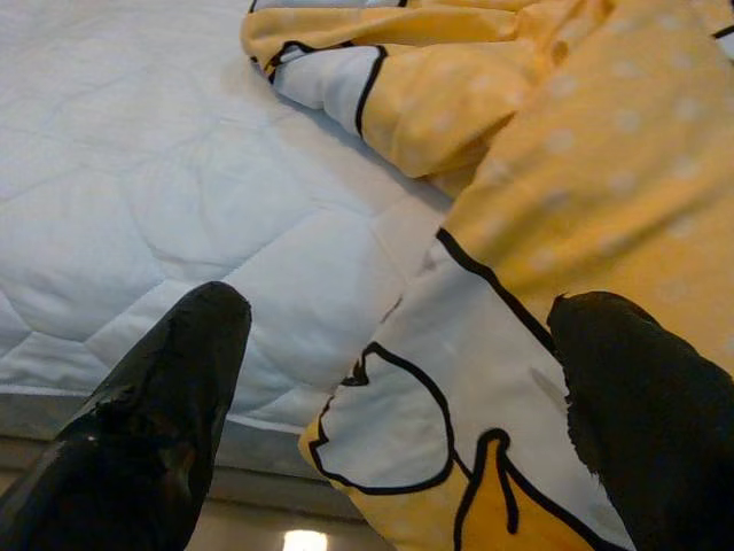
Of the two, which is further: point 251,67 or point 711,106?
point 251,67

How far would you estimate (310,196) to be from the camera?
0.314 metres

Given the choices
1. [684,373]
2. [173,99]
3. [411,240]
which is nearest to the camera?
[684,373]

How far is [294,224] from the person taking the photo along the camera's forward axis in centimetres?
30.7

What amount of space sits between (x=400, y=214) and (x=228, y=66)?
8.93 inches

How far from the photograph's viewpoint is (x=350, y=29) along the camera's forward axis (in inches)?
12.29

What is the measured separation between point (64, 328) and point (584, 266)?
1.090 feet

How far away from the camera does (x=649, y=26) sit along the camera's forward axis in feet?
0.734

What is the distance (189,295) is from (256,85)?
0.330 m

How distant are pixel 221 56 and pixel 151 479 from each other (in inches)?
16.88

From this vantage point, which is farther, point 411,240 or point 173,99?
point 173,99

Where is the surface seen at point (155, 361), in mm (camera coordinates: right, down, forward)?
(-32, 14, 70)

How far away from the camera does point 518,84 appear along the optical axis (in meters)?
0.242

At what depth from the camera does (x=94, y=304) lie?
12.43 inches

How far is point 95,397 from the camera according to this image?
0.211 ft

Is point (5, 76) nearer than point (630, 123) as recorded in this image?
No

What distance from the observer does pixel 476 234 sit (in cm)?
22.2

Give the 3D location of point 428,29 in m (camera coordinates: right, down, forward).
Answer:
(0.040, -0.163, 0.311)

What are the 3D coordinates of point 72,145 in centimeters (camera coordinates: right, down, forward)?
(-23.4, -9.9, 36.5)

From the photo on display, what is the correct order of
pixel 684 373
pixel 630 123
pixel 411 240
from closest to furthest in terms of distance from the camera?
1. pixel 684 373
2. pixel 630 123
3. pixel 411 240

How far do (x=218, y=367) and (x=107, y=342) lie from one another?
290 mm

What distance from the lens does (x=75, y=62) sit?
0.432m

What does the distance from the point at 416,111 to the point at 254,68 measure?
0.645 feet
